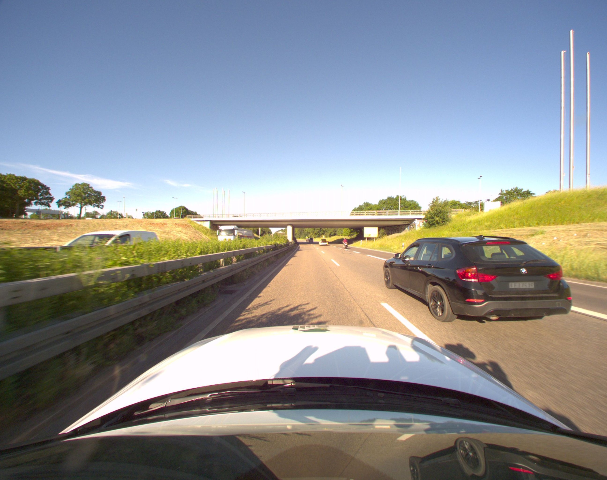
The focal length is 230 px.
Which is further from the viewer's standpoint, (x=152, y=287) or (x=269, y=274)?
(x=269, y=274)

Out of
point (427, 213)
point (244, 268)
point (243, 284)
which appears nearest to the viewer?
point (243, 284)

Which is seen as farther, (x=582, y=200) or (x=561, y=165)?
(x=561, y=165)

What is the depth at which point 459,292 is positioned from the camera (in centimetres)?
365

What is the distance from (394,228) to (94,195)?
86849mm

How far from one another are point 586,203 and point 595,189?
2.36 m

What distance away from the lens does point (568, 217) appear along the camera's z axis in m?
19.7

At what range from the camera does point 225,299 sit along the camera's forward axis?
582 centimetres

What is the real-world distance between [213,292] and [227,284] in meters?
1.56

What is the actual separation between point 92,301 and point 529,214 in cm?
3290

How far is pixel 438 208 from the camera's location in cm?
3794

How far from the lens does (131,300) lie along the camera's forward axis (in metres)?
3.15

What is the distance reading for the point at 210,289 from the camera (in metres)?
5.77

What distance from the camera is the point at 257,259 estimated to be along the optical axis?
11.0m

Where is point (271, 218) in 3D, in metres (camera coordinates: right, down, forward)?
(-9.12, -4.94, 56.49)

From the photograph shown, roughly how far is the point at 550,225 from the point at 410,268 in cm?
2018

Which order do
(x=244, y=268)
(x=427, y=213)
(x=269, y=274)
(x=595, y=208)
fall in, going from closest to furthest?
(x=244, y=268)
(x=269, y=274)
(x=595, y=208)
(x=427, y=213)

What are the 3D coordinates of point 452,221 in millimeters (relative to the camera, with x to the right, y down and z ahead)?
(24255, -2802, 38041)

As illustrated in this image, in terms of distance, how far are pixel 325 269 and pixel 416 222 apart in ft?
128

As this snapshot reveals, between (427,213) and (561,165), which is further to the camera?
(427,213)

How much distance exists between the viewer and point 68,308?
2723 millimetres

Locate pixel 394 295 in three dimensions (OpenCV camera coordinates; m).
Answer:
(2.27, 1.47, 5.93)

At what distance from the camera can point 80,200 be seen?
6407 centimetres
